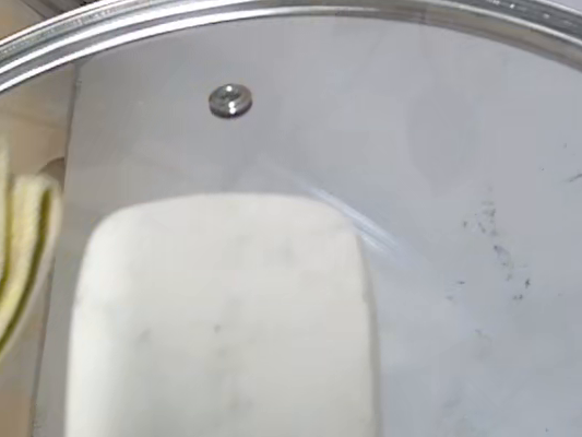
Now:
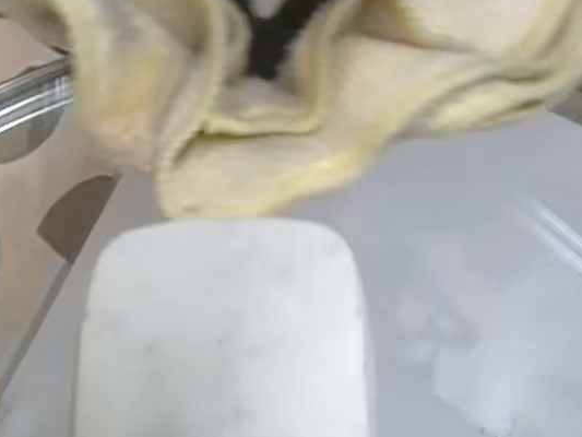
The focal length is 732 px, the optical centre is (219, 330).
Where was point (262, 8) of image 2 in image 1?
moved
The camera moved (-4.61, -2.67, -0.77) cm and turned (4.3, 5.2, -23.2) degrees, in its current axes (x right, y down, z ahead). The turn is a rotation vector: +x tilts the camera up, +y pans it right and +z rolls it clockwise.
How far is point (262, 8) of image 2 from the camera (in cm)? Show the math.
In image 1: it moved, so can't triangulate
Depth by eye ≈ 16.6 cm
